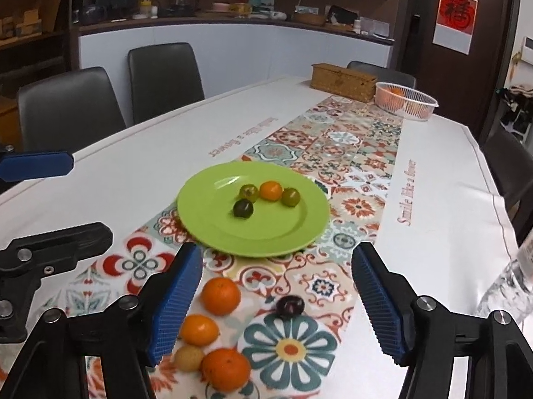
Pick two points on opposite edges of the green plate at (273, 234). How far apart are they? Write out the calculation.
Actual size ≈ 21.7 cm
Edges: (176, 203), (330, 215)
Size in the image = √((330 - 176)² + (215 - 203)²) = 154 px
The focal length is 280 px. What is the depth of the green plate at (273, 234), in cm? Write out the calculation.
Depth = focal length · actual size / size in the image = 280 · 21.7 / 154 = 39.5 cm
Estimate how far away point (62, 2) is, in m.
0.723
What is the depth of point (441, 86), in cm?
204.5
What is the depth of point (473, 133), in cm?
204.6
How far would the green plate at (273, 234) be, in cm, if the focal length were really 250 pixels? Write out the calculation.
Depth = focal length · actual size / size in the image = 250 · 21.7 / 154 = 35.2 cm
